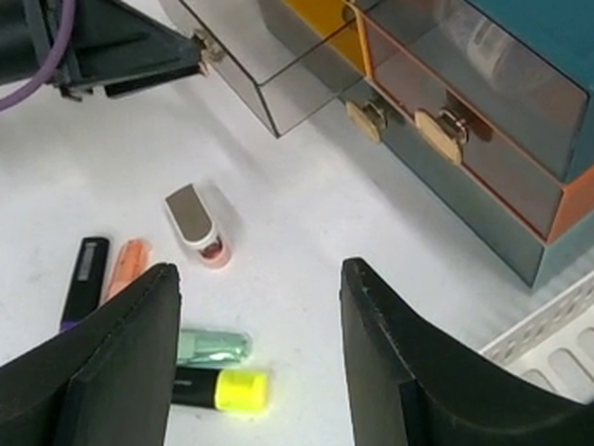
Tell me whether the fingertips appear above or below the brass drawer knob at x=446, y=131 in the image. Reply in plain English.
In the image, the fingertips are below the brass drawer knob at x=446, y=131.
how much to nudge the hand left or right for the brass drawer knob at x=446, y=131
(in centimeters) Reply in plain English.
9.9 cm right, approximately.
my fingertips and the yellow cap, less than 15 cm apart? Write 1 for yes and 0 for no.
0
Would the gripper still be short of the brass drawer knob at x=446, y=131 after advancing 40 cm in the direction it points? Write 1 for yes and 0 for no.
0
